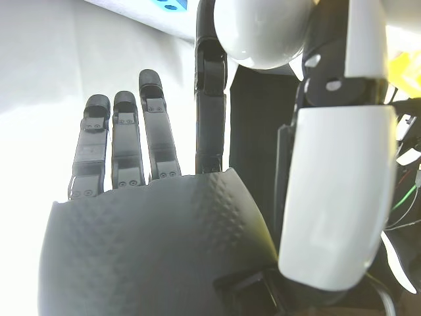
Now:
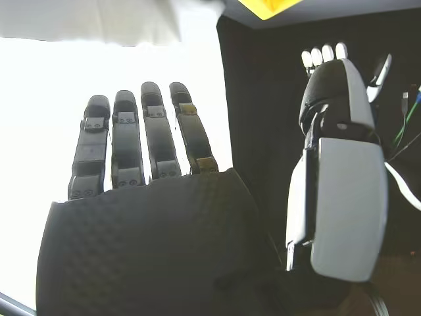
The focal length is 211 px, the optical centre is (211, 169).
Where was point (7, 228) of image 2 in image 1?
out of view
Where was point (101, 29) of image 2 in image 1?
[70, 82]
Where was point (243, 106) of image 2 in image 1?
[242, 157]
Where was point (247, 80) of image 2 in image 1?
[250, 128]
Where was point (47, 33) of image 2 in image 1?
out of view
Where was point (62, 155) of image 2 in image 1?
[5, 262]
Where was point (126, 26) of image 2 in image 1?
[108, 75]
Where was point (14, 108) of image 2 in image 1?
out of view
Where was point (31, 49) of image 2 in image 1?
out of view
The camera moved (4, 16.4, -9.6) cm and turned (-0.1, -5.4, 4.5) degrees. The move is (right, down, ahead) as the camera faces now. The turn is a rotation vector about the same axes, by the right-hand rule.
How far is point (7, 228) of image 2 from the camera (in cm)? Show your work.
Same point in image 1: out of view, so can't triangulate
Estimated depth ≈ 31.8 cm
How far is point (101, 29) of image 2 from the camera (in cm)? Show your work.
Same point in image 1: (70, 82)
Lens distortion: too large to triangulate
Estimated depth ≈ 38.1 cm
